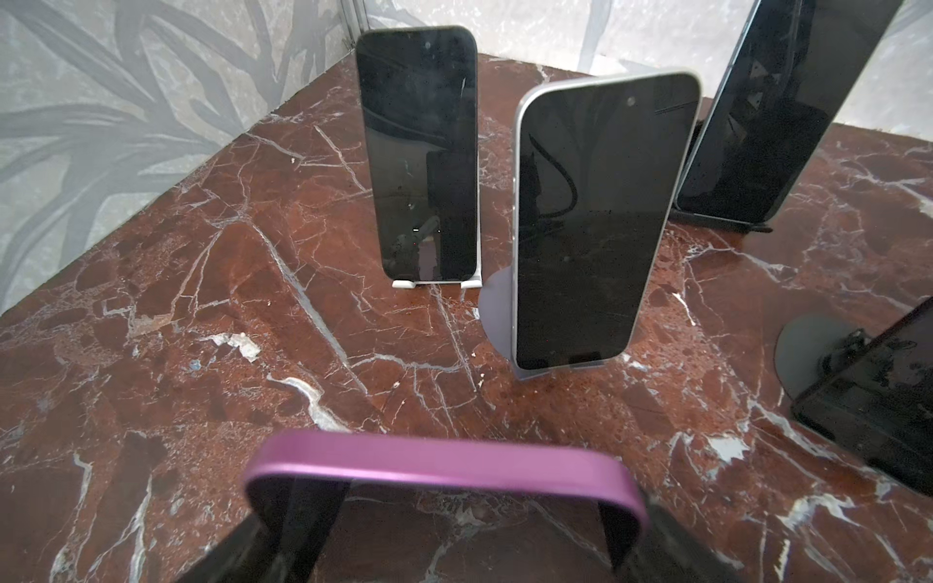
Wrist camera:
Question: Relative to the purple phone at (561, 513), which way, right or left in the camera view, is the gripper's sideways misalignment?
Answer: Left.

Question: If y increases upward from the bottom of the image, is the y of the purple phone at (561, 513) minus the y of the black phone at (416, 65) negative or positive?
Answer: Negative.

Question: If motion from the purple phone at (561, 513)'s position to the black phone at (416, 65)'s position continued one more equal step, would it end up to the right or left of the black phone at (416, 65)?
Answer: Left.

